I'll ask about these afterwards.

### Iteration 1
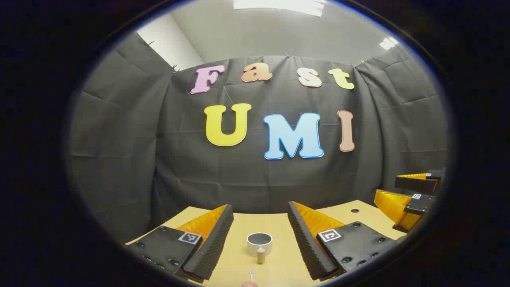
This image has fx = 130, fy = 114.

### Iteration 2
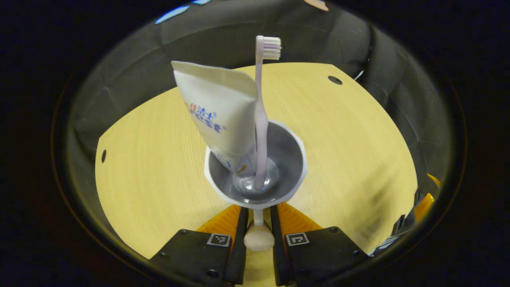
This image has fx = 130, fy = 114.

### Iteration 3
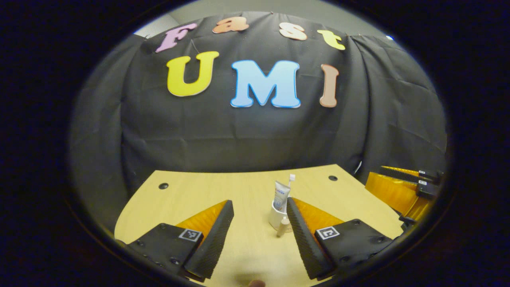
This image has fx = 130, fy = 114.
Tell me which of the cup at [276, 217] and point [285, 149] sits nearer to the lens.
The cup at [276, 217]
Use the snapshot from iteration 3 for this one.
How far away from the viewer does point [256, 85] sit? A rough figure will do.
53cm
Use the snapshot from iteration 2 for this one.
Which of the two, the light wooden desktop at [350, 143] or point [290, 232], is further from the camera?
The light wooden desktop at [350, 143]
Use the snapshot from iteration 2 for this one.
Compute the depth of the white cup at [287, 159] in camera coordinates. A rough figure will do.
13cm
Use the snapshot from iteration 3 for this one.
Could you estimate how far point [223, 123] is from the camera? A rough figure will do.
60cm
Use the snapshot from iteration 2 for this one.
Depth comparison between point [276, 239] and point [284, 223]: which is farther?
Point [284, 223]
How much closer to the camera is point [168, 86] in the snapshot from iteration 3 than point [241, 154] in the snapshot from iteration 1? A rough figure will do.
29cm
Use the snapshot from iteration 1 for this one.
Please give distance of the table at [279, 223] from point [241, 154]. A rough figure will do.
49cm
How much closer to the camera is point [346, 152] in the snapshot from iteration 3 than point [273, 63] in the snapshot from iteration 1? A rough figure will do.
18cm
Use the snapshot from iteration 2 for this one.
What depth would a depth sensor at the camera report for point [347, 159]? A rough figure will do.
19cm
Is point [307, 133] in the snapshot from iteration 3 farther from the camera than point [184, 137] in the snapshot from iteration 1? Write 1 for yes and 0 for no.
0
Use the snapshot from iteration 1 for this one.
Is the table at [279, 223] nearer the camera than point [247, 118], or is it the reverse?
The table at [279, 223]
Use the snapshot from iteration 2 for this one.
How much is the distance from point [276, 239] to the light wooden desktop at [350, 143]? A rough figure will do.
24cm
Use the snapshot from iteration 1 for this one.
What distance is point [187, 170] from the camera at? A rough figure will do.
76cm
